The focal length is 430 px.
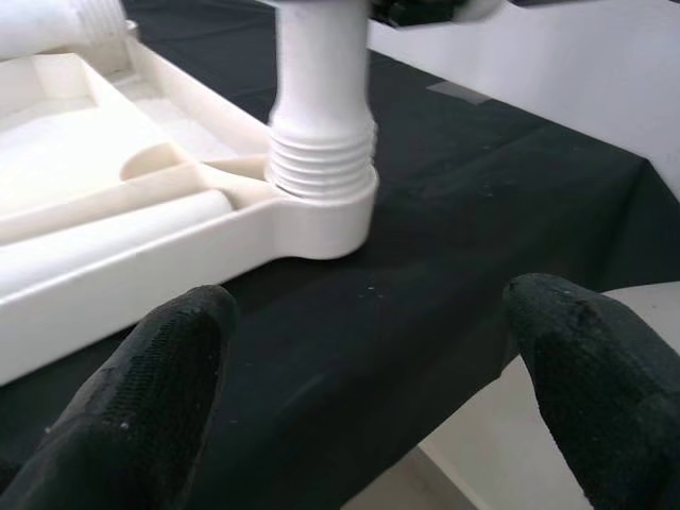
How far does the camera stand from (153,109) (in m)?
0.38

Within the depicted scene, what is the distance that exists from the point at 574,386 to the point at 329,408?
0.14 meters

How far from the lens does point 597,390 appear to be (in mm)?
68

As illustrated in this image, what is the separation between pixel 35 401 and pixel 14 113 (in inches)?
11.55

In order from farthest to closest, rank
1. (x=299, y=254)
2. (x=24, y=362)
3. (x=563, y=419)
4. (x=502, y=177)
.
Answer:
(x=502, y=177)
(x=299, y=254)
(x=24, y=362)
(x=563, y=419)

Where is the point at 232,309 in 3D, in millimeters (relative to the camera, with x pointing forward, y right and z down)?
(96, -25, 12)

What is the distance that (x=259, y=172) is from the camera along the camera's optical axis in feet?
0.79

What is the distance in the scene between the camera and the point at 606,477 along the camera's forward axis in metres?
0.07

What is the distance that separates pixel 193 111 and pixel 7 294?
0.23m

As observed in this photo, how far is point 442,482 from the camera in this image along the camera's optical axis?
0.83 m

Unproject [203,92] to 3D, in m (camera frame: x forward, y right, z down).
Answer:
(0.333, -0.110, -0.124)

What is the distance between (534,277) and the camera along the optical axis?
0.306ft

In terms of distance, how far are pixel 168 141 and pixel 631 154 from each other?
14.73 inches

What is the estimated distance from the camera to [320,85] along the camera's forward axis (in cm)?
18.6

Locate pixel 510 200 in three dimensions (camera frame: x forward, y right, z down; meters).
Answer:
(0.318, 0.119, -0.040)

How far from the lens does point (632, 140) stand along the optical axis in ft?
1.23

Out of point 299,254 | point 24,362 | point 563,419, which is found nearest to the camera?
point 563,419

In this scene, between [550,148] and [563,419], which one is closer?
[563,419]

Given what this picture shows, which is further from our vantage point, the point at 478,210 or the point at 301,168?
the point at 478,210

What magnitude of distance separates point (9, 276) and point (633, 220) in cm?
43.9

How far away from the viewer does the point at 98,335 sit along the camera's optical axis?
7.38 inches

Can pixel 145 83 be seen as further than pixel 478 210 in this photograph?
Yes

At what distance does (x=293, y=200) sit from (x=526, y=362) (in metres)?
0.14
